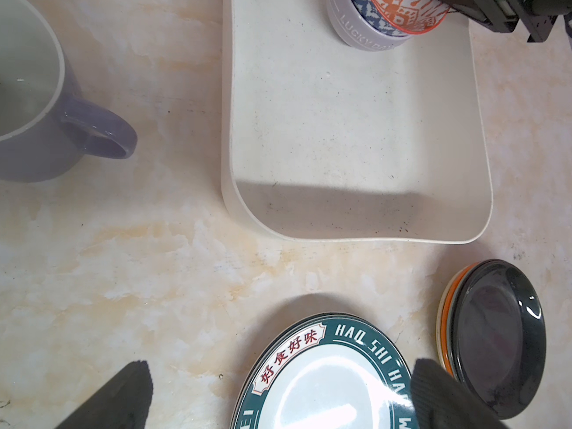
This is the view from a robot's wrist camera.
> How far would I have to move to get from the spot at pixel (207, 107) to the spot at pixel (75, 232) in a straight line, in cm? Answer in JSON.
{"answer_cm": 14.7}
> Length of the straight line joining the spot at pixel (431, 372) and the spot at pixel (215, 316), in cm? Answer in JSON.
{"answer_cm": 19.4}
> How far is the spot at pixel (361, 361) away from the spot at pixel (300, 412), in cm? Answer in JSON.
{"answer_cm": 7.2}
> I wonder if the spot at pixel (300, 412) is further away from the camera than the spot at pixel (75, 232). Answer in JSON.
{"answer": true}
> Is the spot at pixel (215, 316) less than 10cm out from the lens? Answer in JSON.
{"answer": false}
